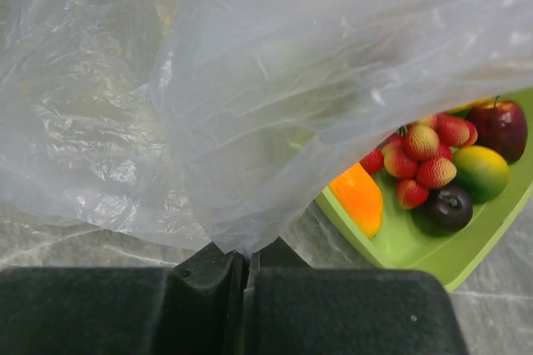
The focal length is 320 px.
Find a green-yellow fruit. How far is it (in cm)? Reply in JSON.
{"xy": [481, 166], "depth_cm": 39.4}
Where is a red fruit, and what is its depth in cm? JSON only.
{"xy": [411, 194], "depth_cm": 37.2}
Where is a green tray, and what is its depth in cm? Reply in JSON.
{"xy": [400, 248], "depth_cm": 40.9}
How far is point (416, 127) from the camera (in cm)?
34.8
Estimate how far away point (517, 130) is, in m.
0.420
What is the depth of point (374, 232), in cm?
35.7
